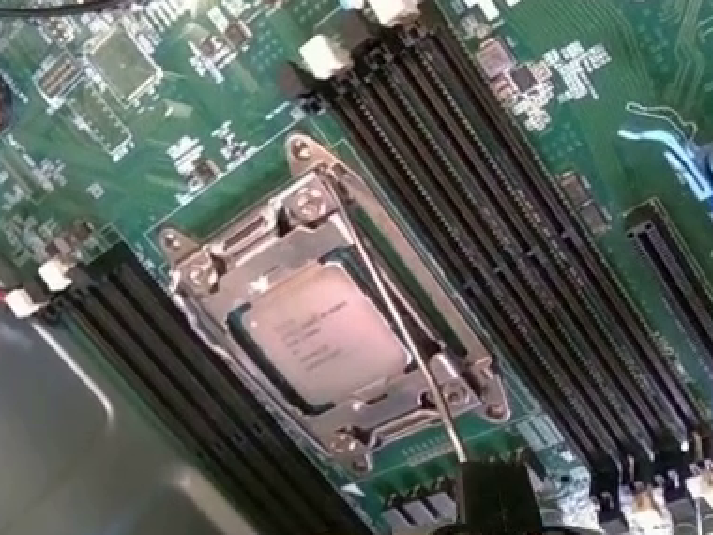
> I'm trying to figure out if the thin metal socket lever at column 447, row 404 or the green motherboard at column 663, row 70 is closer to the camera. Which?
the green motherboard
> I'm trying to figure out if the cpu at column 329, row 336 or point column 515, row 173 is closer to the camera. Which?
point column 515, row 173
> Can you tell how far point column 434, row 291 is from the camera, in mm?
around 206 mm
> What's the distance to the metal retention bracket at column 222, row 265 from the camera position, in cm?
around 22.5 cm
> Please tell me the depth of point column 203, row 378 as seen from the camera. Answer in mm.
around 252 mm
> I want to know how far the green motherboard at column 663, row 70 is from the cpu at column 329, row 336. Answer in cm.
around 11.5 cm
